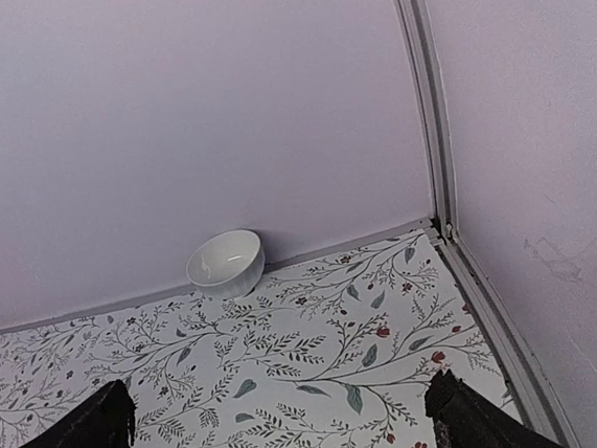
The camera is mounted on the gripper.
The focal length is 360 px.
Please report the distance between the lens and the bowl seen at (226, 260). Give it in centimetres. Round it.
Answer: 54 centimetres
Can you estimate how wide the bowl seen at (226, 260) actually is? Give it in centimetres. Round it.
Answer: 12 centimetres
